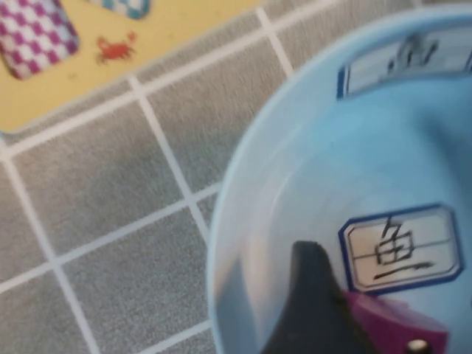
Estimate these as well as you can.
approx. length of the white label: 3.7 centimetres
the white label width (real): 2.4 centimetres
spatial distance the white label at (x=402, y=247) to the bowl at (x=295, y=147): 4.7 centimetres
the white label camera range: 14.4 centimetres
camera depth of the bowl: 13.6 centimetres
